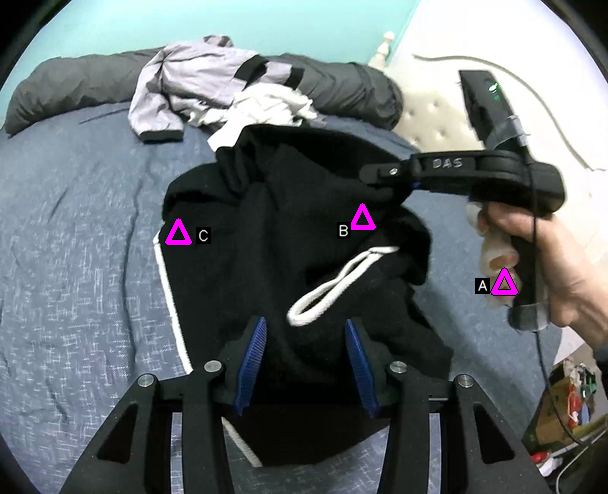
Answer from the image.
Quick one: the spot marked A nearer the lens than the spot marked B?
yes

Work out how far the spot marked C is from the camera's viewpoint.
8.5 inches

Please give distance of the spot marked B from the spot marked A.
4.6 inches

